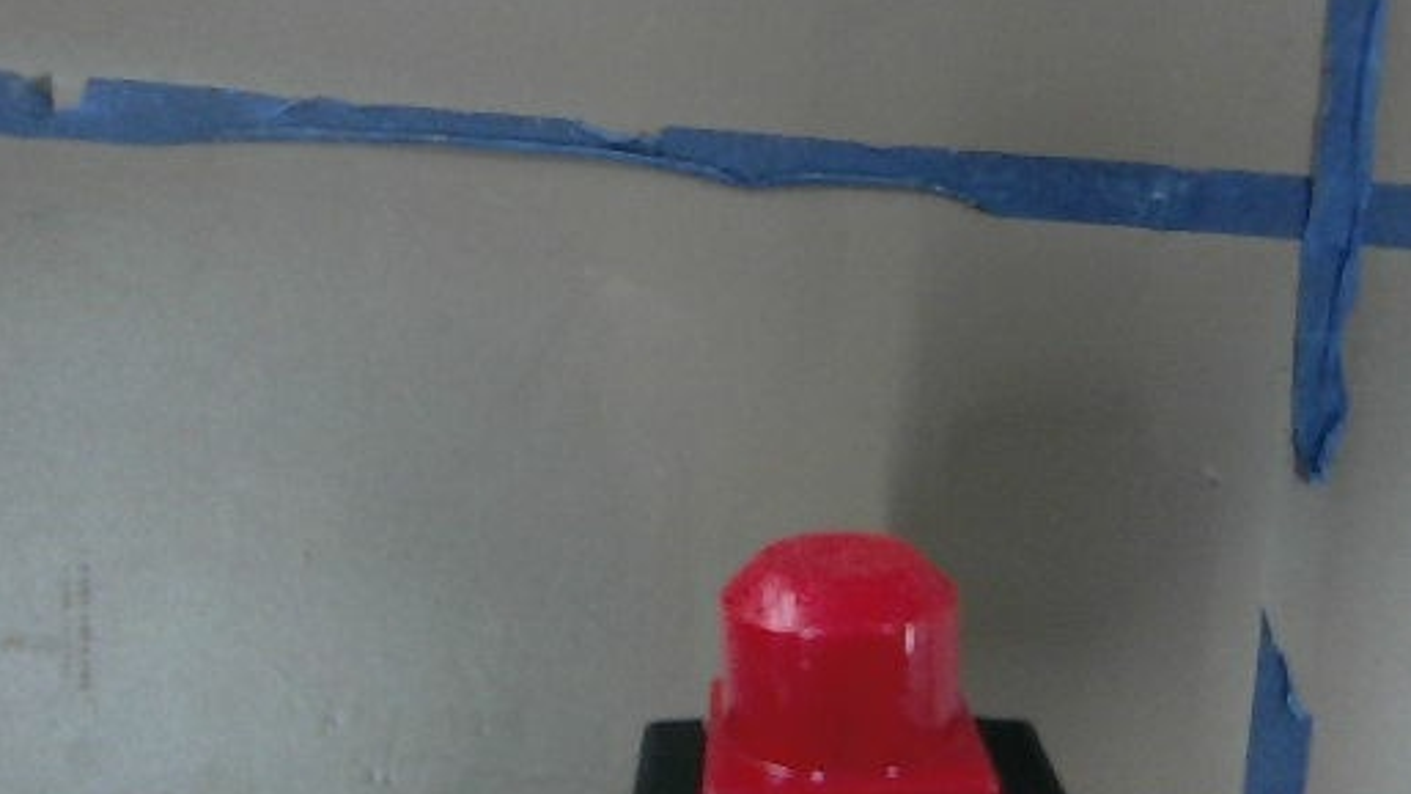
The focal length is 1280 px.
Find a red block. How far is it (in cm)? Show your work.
Location: (852, 792)
Opposite edges: (706, 766), (989, 766)
Size in the image = 989 − 706 = 283 px
Actual size ≈ 2.9 cm
Distance from the camera = focal length × actual size / size in the image = 1280 × 2.9 / 283 = 13.1 cm
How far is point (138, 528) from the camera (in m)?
0.203
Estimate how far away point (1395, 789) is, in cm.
20.8
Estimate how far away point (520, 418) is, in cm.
20.2
